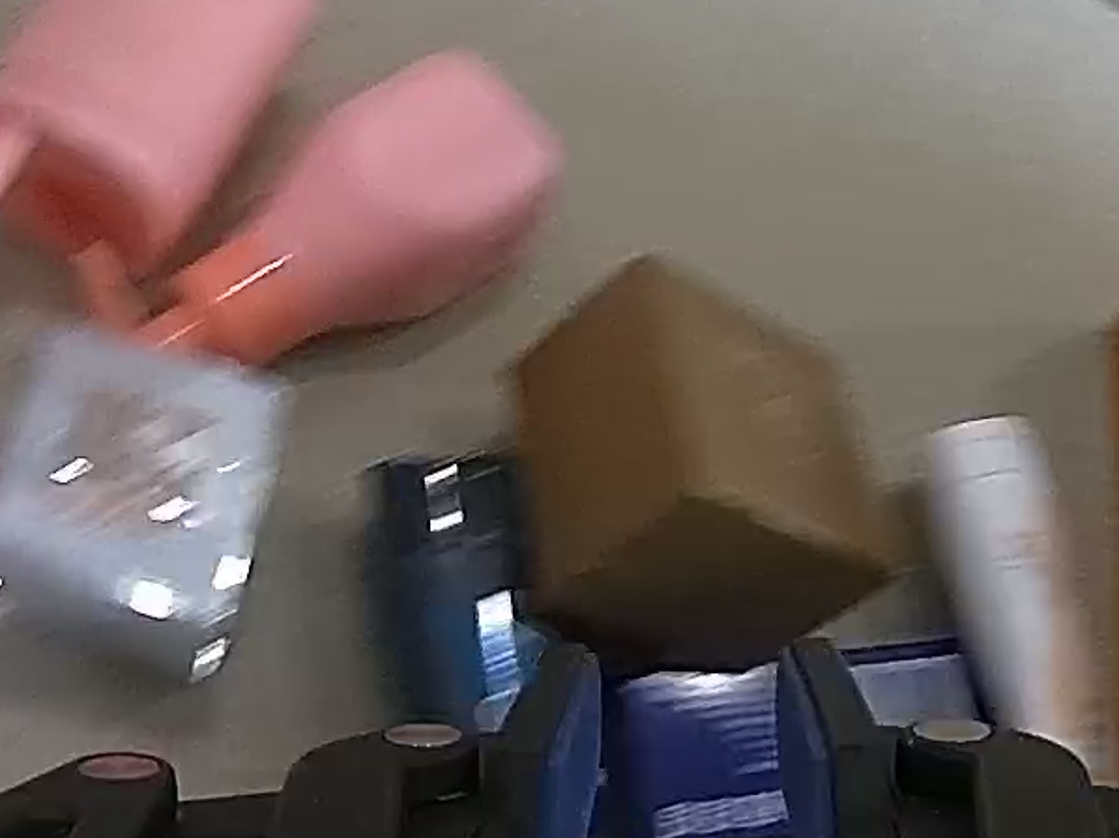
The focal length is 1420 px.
| the brown carton at pixel [689, 470] distance from the white tube at pixel [996, 554] (m) | 0.088 |
| breadth of the brown carton (m) | 0.064 |
| farther item, the white tube vs the brown carton | white tube |
